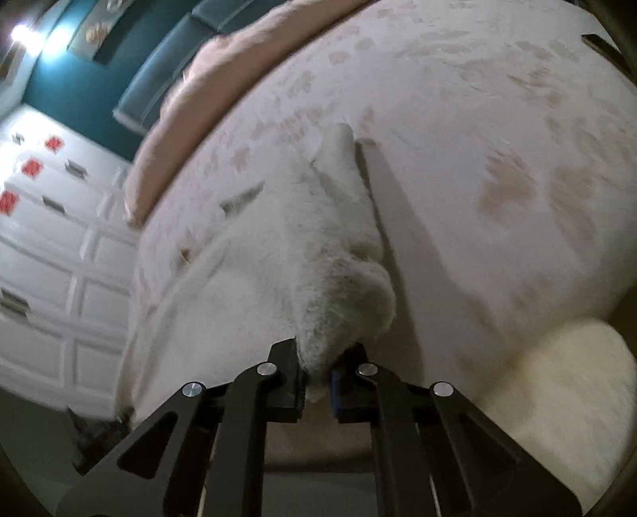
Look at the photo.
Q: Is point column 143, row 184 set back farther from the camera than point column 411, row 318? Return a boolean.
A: true
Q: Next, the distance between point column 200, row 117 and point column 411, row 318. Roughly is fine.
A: Just about 858 mm.
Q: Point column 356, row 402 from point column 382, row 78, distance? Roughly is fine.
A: Close to 359 mm.
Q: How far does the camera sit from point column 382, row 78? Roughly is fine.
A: About 260 mm from the camera.
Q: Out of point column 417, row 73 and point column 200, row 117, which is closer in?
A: Point column 417, row 73 is nearer.
